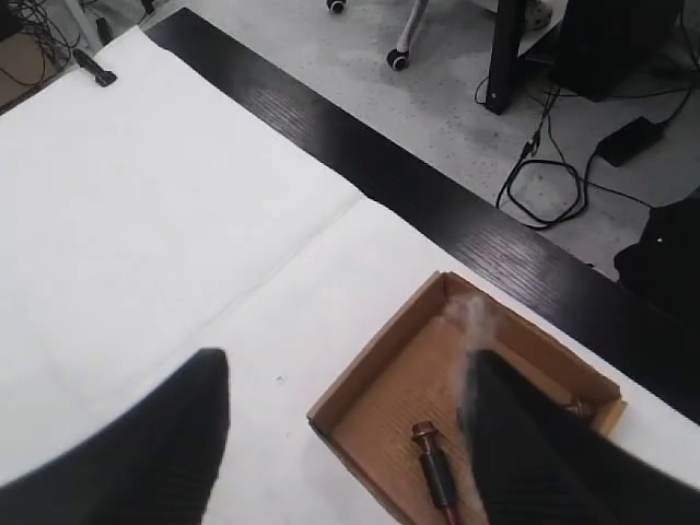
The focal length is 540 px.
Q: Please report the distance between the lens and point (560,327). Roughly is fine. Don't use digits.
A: forty-four centimetres
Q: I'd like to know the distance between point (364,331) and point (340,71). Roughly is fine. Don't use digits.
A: one hundred fifty-one centimetres
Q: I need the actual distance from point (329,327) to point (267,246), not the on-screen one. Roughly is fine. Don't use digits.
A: eleven centimetres
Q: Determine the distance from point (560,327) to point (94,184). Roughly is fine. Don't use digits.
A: forty-eight centimetres
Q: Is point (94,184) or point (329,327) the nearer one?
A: point (329,327)
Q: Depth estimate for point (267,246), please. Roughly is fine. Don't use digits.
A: fifty-one centimetres
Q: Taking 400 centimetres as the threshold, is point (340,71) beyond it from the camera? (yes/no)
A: no
